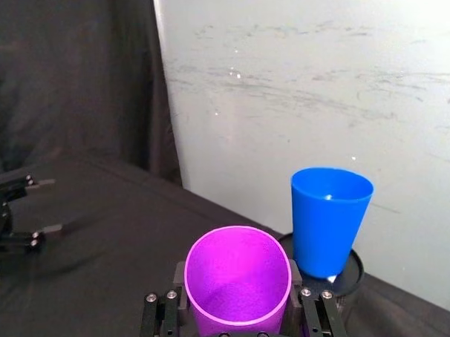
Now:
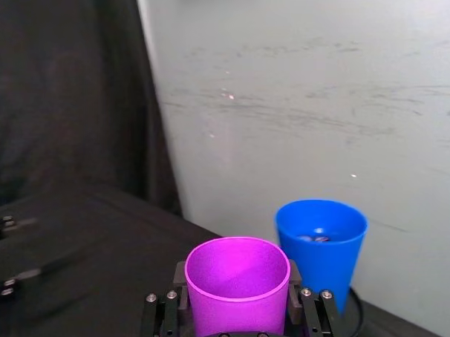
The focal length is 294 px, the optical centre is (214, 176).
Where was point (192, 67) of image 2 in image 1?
[201, 44]
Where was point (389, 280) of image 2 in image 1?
[378, 258]
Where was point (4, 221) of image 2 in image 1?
[26, 180]
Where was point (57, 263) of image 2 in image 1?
[69, 226]
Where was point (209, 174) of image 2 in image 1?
[212, 152]
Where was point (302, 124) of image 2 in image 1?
[307, 106]
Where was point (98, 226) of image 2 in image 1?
[106, 194]
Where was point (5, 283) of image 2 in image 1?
[33, 235]
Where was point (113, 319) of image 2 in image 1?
[126, 275]
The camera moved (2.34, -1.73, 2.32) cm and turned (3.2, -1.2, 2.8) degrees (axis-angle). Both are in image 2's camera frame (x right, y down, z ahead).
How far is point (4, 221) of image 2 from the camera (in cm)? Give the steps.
Match in image 1: (26, 180)
Lens distortion: small
Without the rotation = (26, 180) rotated by (-3.2, 1.2, -2.8) degrees = (35, 205)
Parallax in x = 35 - 4 = 31 px
Pixels from centre = 35 - 214 = -179 px
Depth = (focal length · move right - pixels from centre · move ahead) / parallax = (294 · 2.34 - (-179) · 2.32) / 31 = (687.96 - (-415.28)) / 31 = 1103.24 / 31 = 35.6 cm
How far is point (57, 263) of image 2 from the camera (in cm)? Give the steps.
Match in image 1: (69, 226)
Lens distortion: small
Without the rotation = (69, 226) rotated by (-3.2, 1.2, -2.8) degrees = (78, 249)
Parallax in x = 78 - 57 = 21 px
Pixels from centre = 78 - 214 = -136 px
Depth = (focal length · move right - pixels from centre · move ahead) / parallax = (294 · 2.34 - (-136) · 2.32) / 21 = (687.96 - (-315.52)) / 21 = 1003.48 / 21 = 47.8 cm
